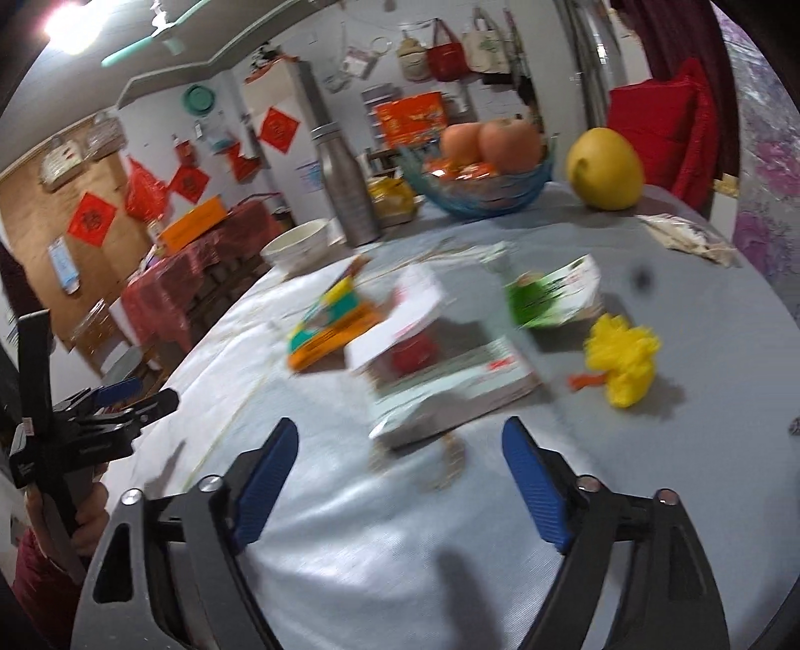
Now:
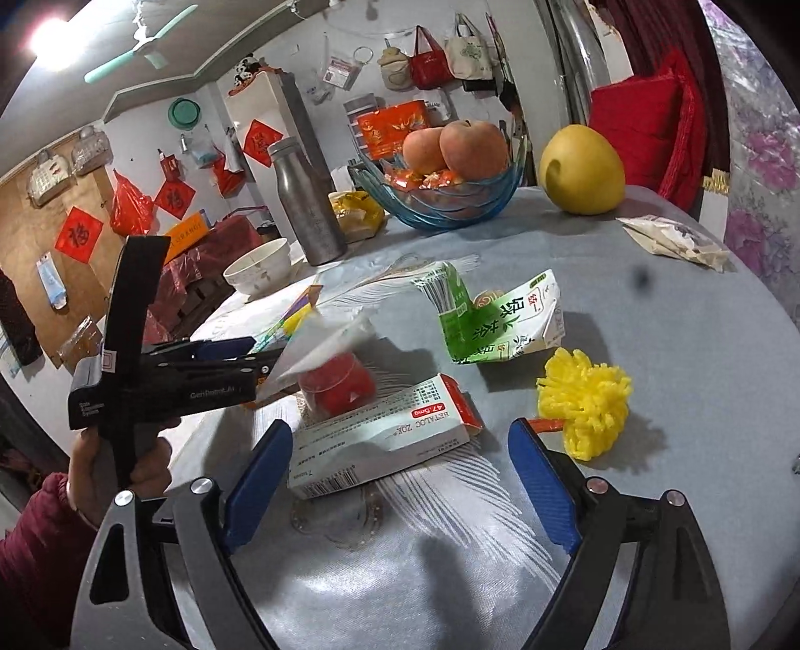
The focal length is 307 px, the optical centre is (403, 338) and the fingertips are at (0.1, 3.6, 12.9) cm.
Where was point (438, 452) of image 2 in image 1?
[509, 400]
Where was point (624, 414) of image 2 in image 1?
[654, 369]
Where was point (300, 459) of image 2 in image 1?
[380, 412]
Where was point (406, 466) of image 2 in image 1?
[483, 412]
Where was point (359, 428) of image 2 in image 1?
[439, 381]
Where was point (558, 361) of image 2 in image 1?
[603, 323]
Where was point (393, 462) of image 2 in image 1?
[470, 410]
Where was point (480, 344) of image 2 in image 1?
[533, 314]
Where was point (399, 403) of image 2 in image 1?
[471, 360]
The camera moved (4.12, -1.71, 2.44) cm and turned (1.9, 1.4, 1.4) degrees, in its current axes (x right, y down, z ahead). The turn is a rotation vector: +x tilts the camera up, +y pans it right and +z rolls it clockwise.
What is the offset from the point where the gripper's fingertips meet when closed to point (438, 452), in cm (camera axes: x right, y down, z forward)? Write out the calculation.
Match in image 1: (509, 400)
Lens distortion: small
Corrected for the turn = (509, 400) rotated by (-1.9, -1.4, -1.4) degrees = (503, 408)
Shift in x = 503 - 438 = 65 px
Pixels from centre = 503 - 403 = 100 px
Depth = (focal length * move right - pixels from centre * move ahead) / shift = (307 * 4.12 - 100 * 2.44) / 65 = (1264.84 - 244) / 65 = 1020.84 / 65 = 15.7 cm
Right of the camera ~ 1.9 cm
Down from the camera ~ 6.1 cm
From the fingertips = (right, down, depth) - fingertips = (1.9, 6.1, 15.7) - (0.1, 3.6, 12.9) = (1.8, 2.5, 2.8) cm
If I closed now, would that point be between the fingertips? no
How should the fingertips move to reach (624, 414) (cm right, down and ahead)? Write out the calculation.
Match in image 1: (654, 369)
Lens distortion: too large to triangulate
Depth by eye ~ 11.5 cm
Right of the camera ~ 10.5 cm
Down from the camera ~ 3.6 cm
From the fingertips = (right, down, depth) - fingertips = (10.5, 3.6, 11.5) - (0.1, 3.6, 12.9) = (10.4, 0.0, -1.4) cm
If I closed now, would that point be between the fingertips? no
